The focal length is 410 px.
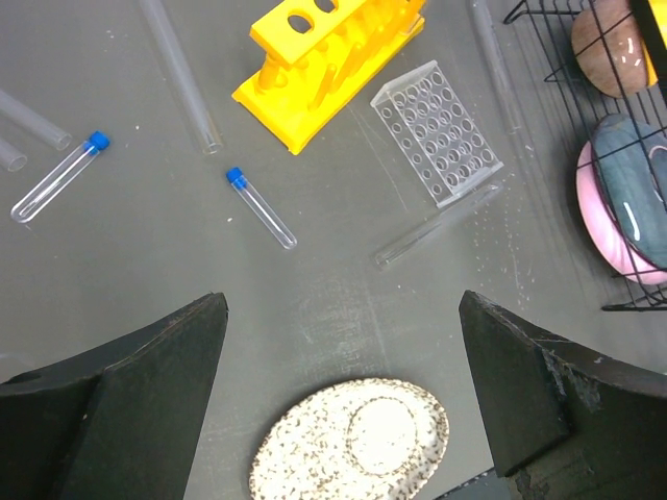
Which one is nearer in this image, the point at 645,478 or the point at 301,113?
the point at 645,478

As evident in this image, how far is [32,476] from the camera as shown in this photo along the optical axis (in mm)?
62

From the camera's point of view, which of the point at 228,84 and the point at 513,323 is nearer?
the point at 513,323

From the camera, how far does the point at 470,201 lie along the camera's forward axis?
43.8 cm

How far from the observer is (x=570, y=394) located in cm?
7.6

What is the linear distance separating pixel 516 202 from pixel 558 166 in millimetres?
94

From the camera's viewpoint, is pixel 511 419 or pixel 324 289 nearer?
pixel 511 419

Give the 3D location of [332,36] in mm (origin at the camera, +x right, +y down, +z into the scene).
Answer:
(-6, -216, 408)

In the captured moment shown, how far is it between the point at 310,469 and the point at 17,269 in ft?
0.869

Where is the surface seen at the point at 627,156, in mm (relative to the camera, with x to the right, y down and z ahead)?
(328, -107, 457)

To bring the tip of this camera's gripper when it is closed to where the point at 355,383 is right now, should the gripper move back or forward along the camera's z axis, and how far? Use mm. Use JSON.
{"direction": "forward", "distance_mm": 193}

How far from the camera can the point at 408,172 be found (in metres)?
0.424

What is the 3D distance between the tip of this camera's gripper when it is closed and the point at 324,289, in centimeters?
21.8

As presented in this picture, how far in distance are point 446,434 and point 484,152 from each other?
0.281 m

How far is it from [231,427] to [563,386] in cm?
29.2

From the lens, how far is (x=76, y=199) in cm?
30.9

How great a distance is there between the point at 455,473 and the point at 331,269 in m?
0.222

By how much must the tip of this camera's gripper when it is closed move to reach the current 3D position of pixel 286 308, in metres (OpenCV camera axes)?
(-0.046, 0.031, 0.200)

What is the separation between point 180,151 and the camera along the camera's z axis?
1.130 feet

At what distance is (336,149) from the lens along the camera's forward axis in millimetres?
398

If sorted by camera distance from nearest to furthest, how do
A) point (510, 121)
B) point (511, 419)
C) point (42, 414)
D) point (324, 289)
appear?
point (42, 414) → point (511, 419) → point (324, 289) → point (510, 121)

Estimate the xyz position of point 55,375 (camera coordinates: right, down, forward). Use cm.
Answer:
(-5.2, 2.3, 7.5)

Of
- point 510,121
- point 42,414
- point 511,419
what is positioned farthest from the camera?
point 510,121

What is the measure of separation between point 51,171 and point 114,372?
297mm

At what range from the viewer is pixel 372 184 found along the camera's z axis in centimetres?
40.5

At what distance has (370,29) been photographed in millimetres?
388

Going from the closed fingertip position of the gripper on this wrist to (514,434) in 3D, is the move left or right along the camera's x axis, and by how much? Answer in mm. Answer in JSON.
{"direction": "right", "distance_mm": 43}
